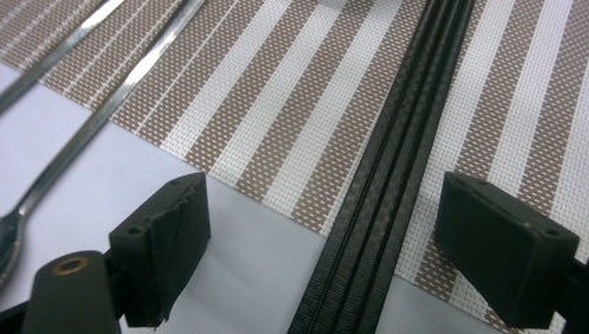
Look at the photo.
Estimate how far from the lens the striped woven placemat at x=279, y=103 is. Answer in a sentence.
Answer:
The z-distance from the camera to the striped woven placemat at x=279, y=103 is 0.120 metres.
